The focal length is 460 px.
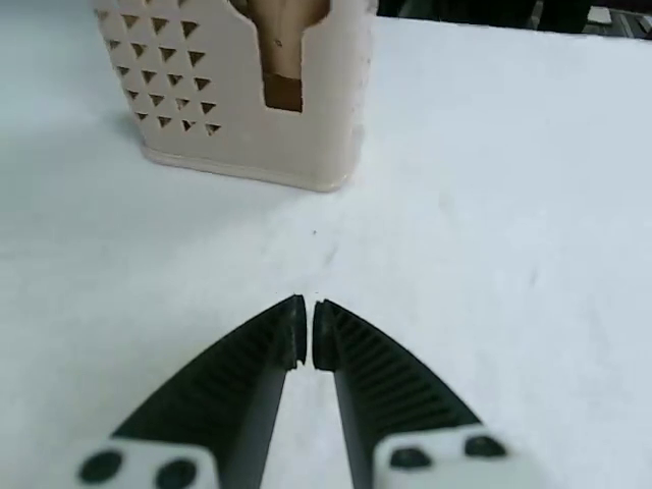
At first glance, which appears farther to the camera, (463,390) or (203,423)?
(463,390)

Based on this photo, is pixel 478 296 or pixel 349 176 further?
pixel 349 176

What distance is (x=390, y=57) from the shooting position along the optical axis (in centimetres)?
39.4

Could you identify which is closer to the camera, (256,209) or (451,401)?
(451,401)

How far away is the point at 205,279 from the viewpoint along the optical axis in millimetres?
263

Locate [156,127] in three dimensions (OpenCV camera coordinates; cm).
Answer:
(-9.8, -6.6, 27.7)

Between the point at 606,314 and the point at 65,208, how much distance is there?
0.325 m

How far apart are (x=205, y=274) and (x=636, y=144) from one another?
0.302m

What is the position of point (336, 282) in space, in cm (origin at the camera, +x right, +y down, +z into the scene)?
(0.9, 2.5, 25.9)

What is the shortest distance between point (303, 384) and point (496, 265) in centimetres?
12.8

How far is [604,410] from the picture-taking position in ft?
0.693

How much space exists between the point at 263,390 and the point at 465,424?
41 mm

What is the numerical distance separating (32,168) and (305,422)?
26.5 cm

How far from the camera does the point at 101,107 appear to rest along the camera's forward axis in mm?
371

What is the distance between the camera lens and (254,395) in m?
0.093

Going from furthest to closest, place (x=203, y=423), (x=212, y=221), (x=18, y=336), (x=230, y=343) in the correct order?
(x=212, y=221) > (x=18, y=336) > (x=230, y=343) > (x=203, y=423)

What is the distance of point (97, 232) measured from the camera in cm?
28.8

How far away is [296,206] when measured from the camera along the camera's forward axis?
0.294 m

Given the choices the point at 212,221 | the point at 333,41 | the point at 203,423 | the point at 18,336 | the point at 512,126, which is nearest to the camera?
the point at 203,423

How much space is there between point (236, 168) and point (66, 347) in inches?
5.45

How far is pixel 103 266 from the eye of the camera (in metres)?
0.271

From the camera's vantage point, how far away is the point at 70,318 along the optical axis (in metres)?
0.249

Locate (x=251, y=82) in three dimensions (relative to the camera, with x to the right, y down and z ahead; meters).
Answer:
(-0.035, -0.080, 0.237)
